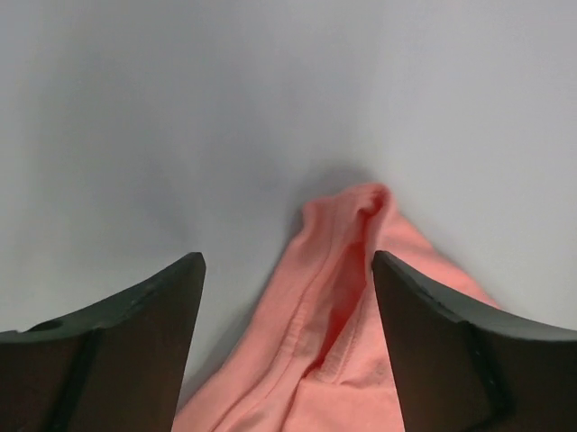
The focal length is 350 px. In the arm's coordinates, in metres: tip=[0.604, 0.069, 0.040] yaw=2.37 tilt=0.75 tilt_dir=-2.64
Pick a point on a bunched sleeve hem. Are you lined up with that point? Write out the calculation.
Bunched sleeve hem: pixel (347, 297)
Where the gripper would land if lowered vertically: (275, 247)
Gap right in the image ≈ 0.034 m
Gap up in the image ≈ -0.026 m
Image right, in the arm's axes = (cos(yaw), sin(yaw)) = (cos(2.37), sin(2.37)) = (-0.717, 0.697)
Image up, in the arm's axes = (-sin(yaw), cos(yaw)) = (-0.697, -0.717)
Move = gap right * image right + gap up * image up = 0.034 * (-0.717, 0.697) + (-0.026) * (-0.697, -0.717) = (-0.006, 0.042) m
Goal = tip + move = (0.604, 0.069) + (-0.006, 0.042) = (0.598, 0.111) m
Length of the move = sqrt((-0.006)^2 + 0.042^2) = 0.042 m
Lined up (within 0.02 m)? 0.042 >= 0.02, so no
